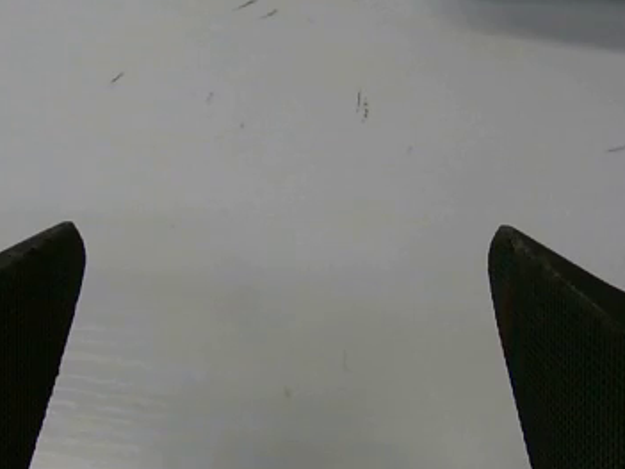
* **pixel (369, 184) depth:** 30.0 centimetres.
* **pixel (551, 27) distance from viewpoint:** 35.0 centimetres.
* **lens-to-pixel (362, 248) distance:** 28.5 centimetres.
